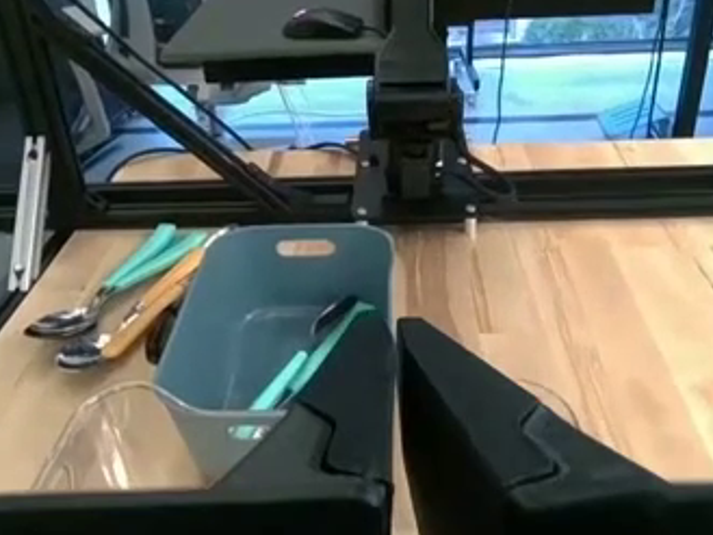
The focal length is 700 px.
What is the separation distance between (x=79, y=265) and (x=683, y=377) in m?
0.540

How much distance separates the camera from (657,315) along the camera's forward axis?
0.572 meters

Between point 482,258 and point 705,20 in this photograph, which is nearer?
point 482,258

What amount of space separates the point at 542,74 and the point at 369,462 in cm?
355.4

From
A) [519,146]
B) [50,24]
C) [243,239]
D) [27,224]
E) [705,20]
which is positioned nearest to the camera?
[243,239]

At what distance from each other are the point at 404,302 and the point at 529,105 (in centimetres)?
266.6

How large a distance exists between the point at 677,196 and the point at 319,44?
576 millimetres

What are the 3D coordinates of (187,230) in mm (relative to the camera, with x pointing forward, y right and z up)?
(722, -175, 39)

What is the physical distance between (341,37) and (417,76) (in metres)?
0.464

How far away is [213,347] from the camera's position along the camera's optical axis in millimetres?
521

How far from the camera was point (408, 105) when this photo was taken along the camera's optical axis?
2.074ft

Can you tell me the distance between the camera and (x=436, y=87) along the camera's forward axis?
631 millimetres

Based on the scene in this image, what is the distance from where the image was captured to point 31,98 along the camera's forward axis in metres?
0.653

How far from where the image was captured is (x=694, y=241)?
0.657 meters

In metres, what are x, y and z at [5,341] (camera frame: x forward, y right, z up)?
(0.589, -0.297, -0.062)

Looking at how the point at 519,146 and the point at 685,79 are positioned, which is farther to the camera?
the point at 685,79

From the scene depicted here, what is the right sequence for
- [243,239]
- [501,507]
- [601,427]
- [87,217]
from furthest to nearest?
[87,217], [243,239], [601,427], [501,507]

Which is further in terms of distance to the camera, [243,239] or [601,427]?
[243,239]

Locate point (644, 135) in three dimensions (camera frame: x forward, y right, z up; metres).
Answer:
(2.726, 1.125, 0.518)

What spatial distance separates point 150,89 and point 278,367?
30.0 cm

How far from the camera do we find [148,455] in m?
0.477

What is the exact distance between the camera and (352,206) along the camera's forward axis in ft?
2.316

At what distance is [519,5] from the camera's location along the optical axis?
39.07 inches
